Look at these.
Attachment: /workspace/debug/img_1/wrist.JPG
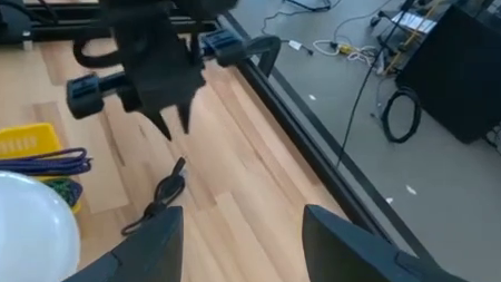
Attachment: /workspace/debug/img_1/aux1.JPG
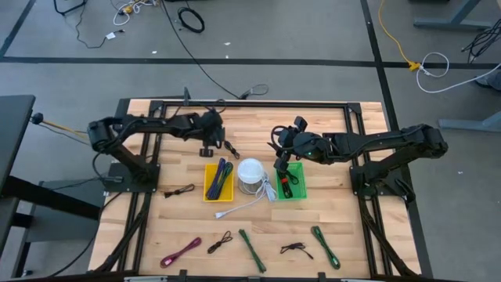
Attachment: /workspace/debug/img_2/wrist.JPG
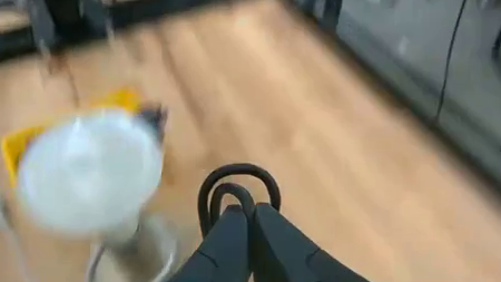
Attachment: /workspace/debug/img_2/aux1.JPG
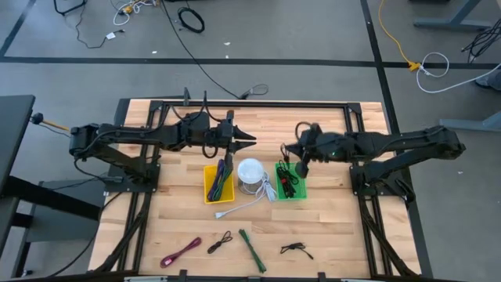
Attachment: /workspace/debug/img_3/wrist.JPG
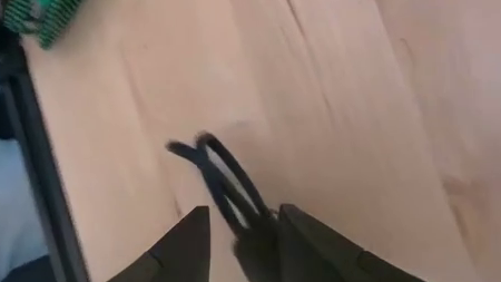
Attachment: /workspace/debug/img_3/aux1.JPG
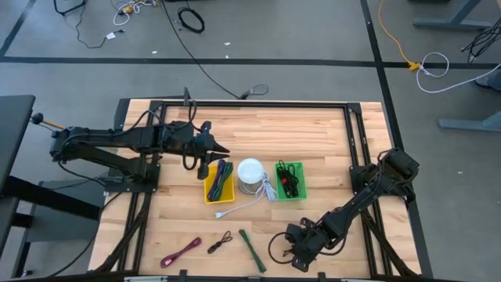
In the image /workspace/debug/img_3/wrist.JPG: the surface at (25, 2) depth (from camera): 0.14 metres.
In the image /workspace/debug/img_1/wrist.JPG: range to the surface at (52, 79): 0.47 metres.
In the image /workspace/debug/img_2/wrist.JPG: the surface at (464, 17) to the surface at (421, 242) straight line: 2.35 metres.
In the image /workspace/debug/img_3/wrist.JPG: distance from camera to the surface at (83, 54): 0.16 metres.
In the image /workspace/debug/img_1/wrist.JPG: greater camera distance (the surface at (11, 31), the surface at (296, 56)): The surface at (296, 56).
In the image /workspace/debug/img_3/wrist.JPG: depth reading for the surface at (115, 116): 0.15 metres.
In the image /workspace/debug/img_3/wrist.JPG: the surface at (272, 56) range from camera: 0.13 metres.
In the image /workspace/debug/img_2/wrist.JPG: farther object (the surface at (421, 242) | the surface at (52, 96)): The surface at (52, 96).
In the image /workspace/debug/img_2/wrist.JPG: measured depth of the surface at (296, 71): 0.55 metres.
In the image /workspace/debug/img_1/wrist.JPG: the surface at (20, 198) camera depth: 0.18 metres.
